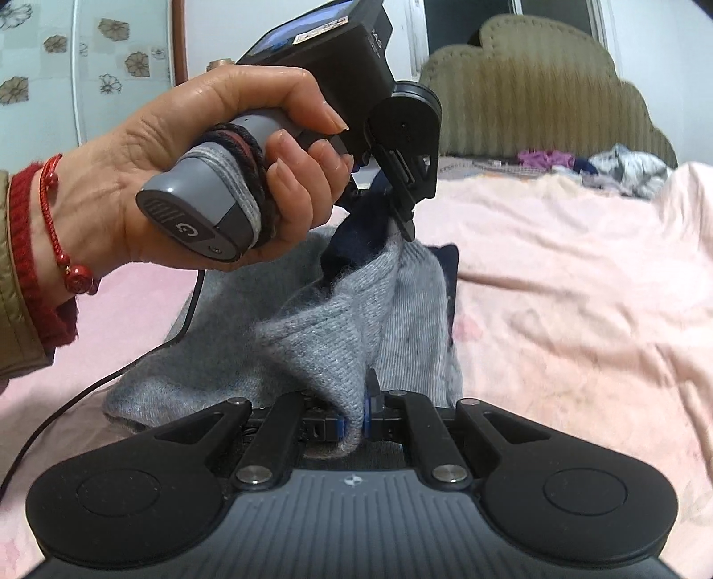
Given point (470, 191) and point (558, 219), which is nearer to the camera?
point (558, 219)

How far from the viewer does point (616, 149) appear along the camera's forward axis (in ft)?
3.783

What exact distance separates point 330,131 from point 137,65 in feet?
5.037

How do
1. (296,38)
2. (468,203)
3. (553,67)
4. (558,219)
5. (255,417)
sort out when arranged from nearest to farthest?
(255,417), (296,38), (558,219), (468,203), (553,67)

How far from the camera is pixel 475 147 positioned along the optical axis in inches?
53.54

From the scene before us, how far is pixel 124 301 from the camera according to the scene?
32.3cm

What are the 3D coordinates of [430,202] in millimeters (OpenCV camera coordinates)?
(134, -162, 540)

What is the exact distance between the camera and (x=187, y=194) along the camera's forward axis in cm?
9.0

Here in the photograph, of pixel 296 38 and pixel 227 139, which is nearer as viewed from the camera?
pixel 227 139

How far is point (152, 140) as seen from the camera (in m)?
0.098

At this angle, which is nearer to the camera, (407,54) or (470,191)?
(470,191)

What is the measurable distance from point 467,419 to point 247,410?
0.197 feet

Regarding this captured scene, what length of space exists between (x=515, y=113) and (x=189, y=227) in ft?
5.392

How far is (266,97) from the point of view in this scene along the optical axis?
0.113 m

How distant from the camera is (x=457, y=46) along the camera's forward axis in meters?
1.135

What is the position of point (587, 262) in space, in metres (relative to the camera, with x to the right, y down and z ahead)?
(0.261, -0.040, 0.300)

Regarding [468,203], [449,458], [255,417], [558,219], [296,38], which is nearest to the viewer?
[449,458]

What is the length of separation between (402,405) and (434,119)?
0.150 m

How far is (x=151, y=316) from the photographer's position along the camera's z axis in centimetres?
28.8

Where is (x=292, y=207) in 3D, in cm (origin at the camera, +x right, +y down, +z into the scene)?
(-2.2, -3.4, 12.1)

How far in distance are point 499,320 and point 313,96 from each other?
0.637 feet

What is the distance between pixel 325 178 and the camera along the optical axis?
133mm

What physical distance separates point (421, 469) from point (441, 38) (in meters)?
1.769
